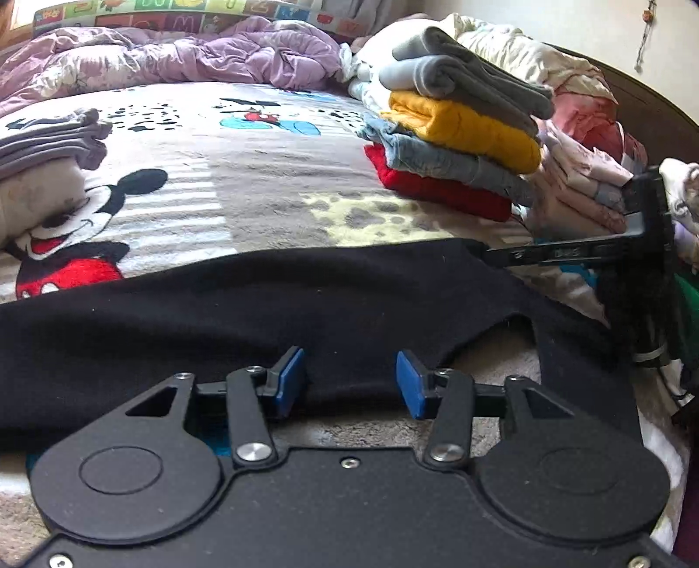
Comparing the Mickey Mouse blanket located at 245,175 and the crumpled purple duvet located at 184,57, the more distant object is the crumpled purple duvet.
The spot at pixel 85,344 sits 11.5 centimetres from the camera.
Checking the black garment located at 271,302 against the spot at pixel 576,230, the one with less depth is the black garment located at 271,302.
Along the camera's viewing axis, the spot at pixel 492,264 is 27.2 centimetres out.
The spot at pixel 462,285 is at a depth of 23.7 centimetres.
